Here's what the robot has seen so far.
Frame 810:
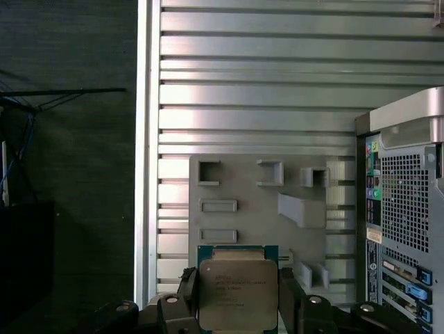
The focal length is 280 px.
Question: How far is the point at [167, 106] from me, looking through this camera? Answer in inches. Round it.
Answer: Approx. 18 in

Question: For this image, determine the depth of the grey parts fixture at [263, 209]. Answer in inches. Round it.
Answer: Approx. 17 in

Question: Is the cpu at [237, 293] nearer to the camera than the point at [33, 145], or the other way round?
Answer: The cpu at [237, 293]

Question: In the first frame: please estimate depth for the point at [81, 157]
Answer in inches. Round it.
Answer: Approx. 50 in

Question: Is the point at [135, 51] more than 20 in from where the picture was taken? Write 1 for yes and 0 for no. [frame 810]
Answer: 1

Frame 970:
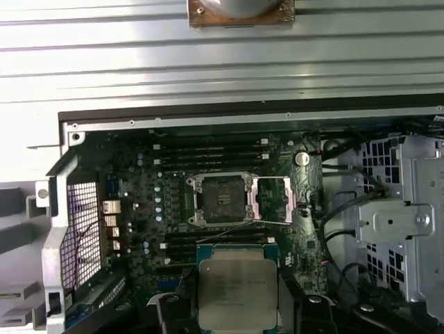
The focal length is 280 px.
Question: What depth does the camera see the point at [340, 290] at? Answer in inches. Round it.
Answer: Approx. 16 in

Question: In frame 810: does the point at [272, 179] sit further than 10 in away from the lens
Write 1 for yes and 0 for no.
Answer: 1

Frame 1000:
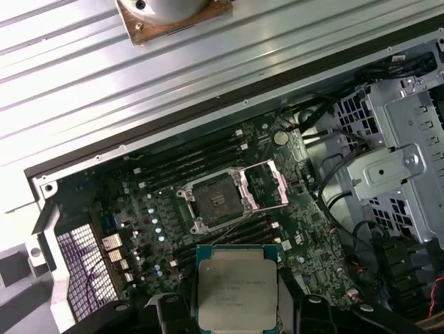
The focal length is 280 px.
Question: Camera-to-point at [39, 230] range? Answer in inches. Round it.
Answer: Approx. 10 in

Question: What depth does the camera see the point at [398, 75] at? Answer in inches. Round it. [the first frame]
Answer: Approx. 18 in

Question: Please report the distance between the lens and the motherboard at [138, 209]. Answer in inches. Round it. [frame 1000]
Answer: Approx. 15 in

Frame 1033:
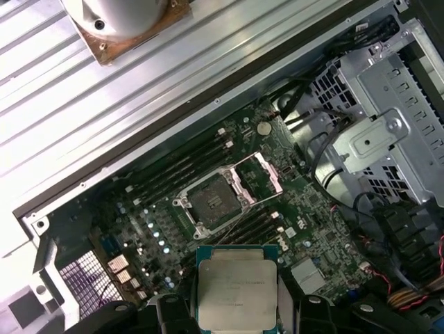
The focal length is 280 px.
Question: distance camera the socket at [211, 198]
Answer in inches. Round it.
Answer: Approx. 15 in

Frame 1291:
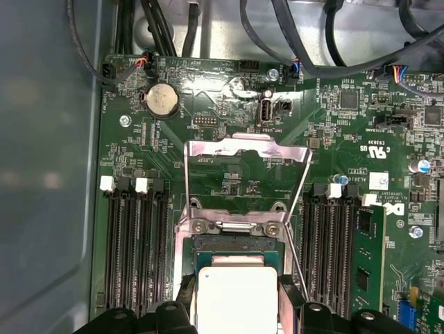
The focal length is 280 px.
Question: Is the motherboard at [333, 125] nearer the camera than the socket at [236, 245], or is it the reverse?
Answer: The socket

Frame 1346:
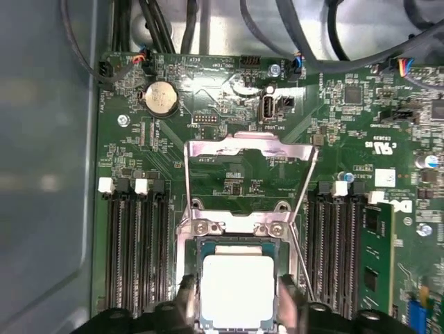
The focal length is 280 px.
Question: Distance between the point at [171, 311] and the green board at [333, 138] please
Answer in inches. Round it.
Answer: Approx. 5 in

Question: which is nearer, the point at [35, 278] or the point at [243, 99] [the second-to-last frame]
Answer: The point at [35, 278]

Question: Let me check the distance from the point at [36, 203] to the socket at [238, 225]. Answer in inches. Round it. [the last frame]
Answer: Approx. 4 in

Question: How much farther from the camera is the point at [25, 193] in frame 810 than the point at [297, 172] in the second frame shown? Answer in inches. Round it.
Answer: 34 in

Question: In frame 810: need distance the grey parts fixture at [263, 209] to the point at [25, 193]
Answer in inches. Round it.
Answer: Approx. 50 in

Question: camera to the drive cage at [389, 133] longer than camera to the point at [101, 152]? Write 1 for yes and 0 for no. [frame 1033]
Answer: 1

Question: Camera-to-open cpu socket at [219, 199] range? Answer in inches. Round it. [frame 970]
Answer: Approx. 15 in

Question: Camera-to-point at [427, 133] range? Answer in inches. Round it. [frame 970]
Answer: Approx. 12 in

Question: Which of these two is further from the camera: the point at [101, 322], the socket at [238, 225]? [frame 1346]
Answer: The socket at [238, 225]

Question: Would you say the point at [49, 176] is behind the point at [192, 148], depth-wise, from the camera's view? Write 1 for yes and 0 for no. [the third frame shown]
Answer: 0

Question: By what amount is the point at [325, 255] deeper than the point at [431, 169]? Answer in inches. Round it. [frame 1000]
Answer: Approx. 3 in

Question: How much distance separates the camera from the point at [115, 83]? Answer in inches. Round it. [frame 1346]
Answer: Approx. 7 in

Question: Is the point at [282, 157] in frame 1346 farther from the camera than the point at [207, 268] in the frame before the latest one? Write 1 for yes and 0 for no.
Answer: 1

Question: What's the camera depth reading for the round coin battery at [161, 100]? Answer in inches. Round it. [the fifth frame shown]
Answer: Approx. 7 in

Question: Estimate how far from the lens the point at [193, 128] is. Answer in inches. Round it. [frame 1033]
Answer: Approx. 13 in

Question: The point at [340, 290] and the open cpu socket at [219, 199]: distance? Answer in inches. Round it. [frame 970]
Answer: Approx. 9 in

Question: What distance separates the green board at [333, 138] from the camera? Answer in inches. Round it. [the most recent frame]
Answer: Approx. 7 in

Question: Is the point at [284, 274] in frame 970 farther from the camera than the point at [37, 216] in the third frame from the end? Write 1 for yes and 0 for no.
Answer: 0

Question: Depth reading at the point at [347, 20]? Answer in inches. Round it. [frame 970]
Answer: Approx. 16 in

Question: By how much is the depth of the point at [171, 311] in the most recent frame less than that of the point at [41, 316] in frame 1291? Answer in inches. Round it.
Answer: 1 in

